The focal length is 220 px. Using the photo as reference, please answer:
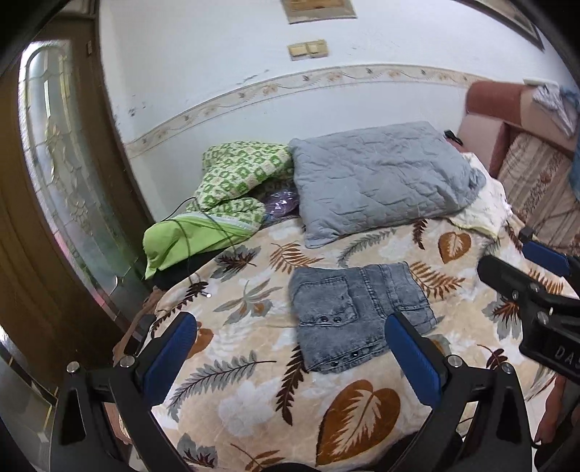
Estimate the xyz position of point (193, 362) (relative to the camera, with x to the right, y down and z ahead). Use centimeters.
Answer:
(-20.5, 23.8, 40.0)

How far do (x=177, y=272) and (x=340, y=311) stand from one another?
505mm

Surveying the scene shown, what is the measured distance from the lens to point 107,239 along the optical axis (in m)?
0.787

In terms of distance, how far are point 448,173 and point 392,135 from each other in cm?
24.2

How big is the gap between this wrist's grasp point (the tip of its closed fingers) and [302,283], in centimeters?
33.6

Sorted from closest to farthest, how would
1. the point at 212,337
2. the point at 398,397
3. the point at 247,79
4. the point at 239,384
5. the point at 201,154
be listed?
the point at 398,397 → the point at 239,384 → the point at 212,337 → the point at 247,79 → the point at 201,154

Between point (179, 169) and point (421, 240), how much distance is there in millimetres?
1164

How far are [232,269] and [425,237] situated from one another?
59.7cm

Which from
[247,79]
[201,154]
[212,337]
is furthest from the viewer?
[201,154]

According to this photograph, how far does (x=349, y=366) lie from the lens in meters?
0.319

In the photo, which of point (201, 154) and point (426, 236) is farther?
point (201, 154)

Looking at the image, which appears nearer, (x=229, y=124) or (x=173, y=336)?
(x=173, y=336)

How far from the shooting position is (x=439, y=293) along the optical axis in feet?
1.322

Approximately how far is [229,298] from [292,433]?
379mm

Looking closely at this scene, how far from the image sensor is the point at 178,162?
40.36 inches

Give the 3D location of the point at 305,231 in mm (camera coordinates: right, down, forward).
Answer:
(53, -61, 745)

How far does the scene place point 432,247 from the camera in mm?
537

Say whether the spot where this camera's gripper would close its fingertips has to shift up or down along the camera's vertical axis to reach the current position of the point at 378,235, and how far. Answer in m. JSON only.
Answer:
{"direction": "up", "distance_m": 0.078}

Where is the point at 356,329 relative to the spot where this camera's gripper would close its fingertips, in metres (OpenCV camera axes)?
(0.111, 0.096, 0.208)

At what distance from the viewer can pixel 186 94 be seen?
826 mm

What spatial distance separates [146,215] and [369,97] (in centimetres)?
132.5

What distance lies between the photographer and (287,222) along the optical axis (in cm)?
79.6

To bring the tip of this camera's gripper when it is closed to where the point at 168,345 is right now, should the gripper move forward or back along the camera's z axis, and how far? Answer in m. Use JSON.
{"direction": "back", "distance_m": 0.050}

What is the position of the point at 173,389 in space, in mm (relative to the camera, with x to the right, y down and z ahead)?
(-237, 284, 347)

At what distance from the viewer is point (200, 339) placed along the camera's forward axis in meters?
0.451

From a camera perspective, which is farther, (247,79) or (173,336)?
(247,79)

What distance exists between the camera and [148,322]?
0.525 metres
